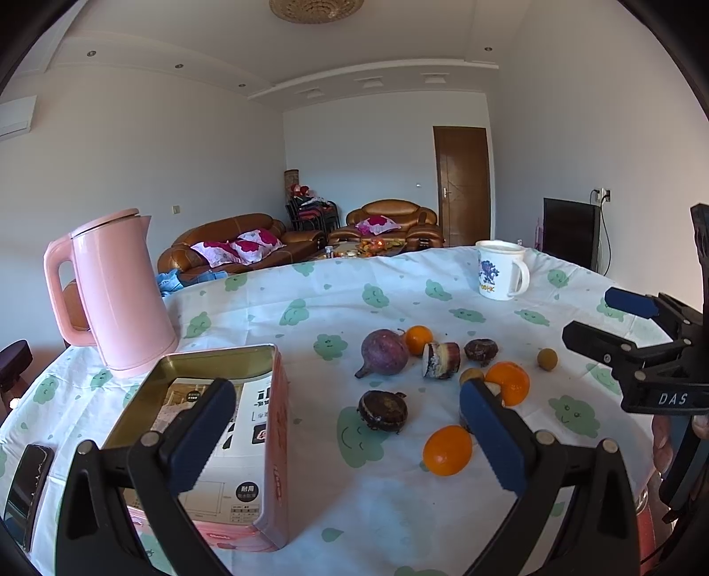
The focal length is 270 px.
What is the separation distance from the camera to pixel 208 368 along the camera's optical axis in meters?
0.28

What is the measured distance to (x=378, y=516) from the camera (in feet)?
0.45

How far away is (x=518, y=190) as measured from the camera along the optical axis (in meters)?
2.69

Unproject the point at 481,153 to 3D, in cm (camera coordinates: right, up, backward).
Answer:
(214.8, 240.0, -346.4)

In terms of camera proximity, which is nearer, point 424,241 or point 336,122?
point 424,241

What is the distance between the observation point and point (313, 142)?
409.6cm

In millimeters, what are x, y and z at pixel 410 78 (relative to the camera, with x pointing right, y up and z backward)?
(938, 3301, -2875)

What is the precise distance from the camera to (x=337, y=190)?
169.66 inches

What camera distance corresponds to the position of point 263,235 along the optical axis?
3.05 m

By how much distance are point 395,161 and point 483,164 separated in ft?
4.75

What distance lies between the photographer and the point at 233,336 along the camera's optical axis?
0.39 metres

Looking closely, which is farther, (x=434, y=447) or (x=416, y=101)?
(x=416, y=101)

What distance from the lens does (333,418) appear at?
0.763 ft

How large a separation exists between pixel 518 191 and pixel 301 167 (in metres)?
3.51

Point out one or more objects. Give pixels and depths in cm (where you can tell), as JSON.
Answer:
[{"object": "dark phone", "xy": [26, 487]}, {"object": "pink kettle", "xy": [118, 289], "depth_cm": 27.2}, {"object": "open pink tin box", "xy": [238, 467], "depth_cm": 17.8}]

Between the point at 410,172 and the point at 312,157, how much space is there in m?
1.71

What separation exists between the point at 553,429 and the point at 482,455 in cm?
7.9

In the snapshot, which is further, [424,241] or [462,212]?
[462,212]
